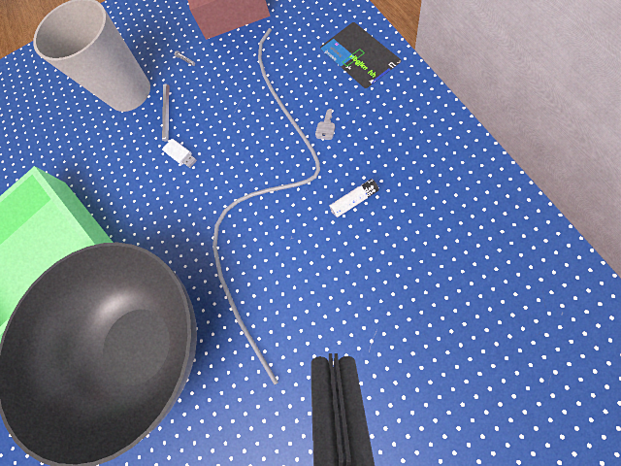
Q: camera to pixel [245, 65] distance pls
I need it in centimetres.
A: 44 centimetres.
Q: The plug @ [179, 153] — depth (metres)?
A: 0.41 metres.
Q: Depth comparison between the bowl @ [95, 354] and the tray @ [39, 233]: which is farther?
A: The tray.
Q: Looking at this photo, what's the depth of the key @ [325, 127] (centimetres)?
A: 39 centimetres.
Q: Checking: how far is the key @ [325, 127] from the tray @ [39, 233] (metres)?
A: 0.35 metres.
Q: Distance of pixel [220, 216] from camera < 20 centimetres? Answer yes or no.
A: No.
